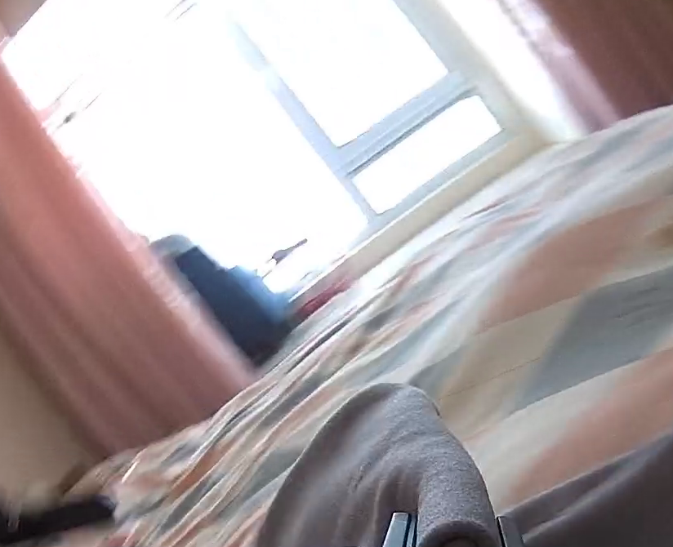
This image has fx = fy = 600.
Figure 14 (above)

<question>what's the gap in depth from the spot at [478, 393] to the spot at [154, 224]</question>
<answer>2.48 metres</answer>
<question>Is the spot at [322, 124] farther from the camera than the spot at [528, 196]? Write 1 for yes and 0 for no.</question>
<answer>1</answer>
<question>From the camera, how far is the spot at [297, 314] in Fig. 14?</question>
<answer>2.67 metres</answer>
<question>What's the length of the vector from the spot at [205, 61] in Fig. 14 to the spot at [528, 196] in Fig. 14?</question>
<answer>2.27 metres</answer>
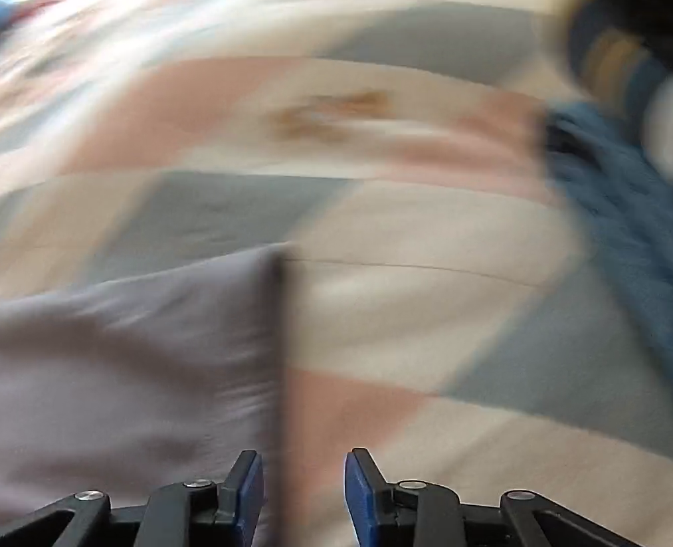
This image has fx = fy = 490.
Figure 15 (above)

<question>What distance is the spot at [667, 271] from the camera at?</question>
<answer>0.18 metres</answer>
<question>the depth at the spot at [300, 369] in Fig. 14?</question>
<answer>1.20 metres</answer>
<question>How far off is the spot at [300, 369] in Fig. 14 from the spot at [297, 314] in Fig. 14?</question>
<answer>1.47 metres</answer>
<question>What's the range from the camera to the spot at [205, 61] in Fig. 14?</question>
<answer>2.92 metres</answer>
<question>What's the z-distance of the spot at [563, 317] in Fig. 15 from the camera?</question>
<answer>0.21 metres</answer>
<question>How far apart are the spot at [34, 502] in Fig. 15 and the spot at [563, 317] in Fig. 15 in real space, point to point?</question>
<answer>0.27 metres</answer>
